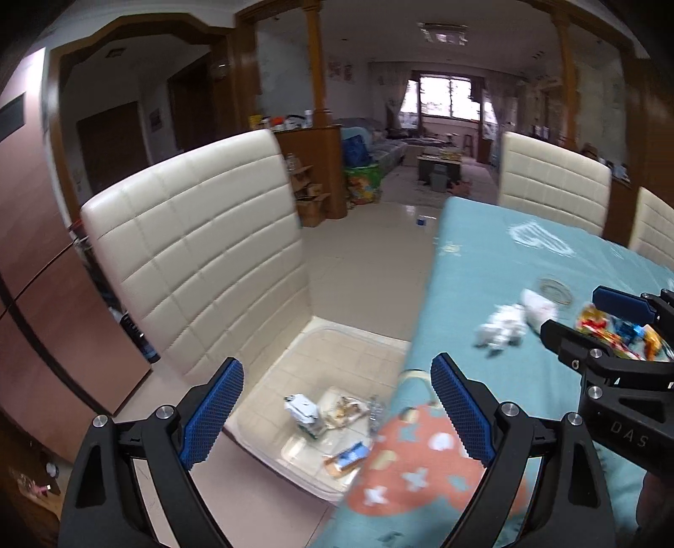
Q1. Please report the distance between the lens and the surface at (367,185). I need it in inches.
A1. around 97.3 inches

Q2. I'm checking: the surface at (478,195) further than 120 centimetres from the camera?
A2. yes

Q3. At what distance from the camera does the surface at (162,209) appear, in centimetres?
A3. around 29.8 centimetres

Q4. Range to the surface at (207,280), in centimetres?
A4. around 38.8 centimetres

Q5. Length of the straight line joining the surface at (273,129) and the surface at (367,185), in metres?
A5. around 1.094 metres

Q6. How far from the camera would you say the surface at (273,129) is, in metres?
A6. around 2.075 metres

